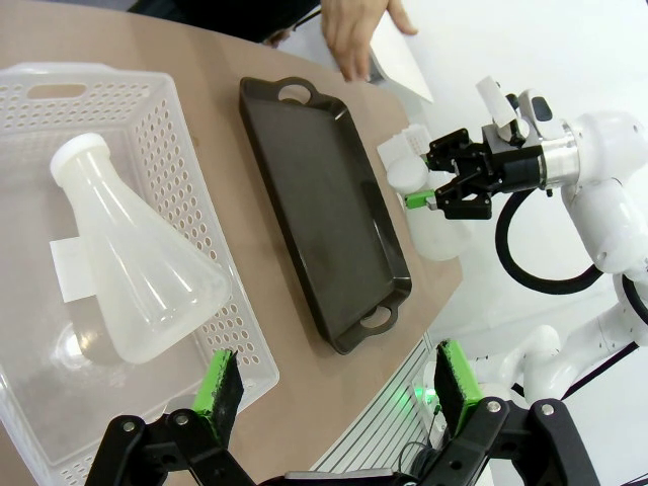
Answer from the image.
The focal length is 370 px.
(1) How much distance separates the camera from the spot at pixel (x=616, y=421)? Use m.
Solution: 1.295 m.
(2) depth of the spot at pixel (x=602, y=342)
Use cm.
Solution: 68.1 cm.
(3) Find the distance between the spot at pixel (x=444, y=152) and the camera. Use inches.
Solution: 18.0 in.
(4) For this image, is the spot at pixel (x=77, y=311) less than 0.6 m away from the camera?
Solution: Yes.
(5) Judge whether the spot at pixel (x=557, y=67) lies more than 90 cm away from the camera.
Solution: Yes.
